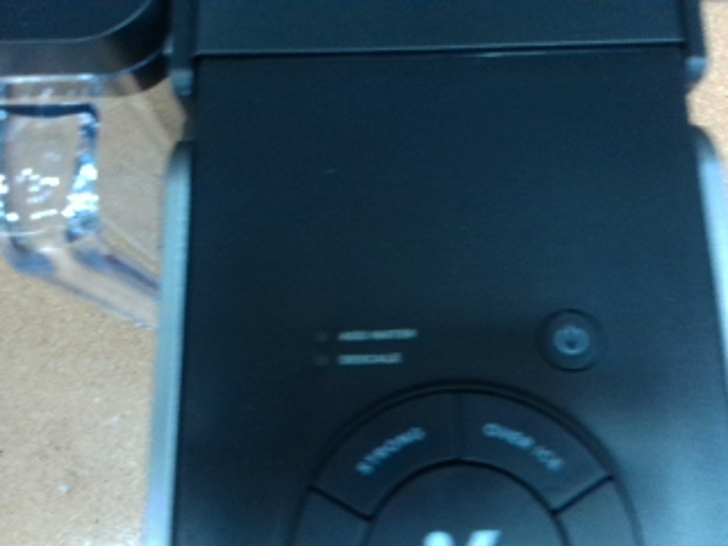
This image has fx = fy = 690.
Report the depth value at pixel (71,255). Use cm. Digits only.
19.1
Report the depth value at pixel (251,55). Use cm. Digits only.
15.5
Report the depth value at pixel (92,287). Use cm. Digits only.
21.3
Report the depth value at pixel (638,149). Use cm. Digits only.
15.0
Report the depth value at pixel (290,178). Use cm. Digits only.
14.8
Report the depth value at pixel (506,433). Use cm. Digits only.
13.5
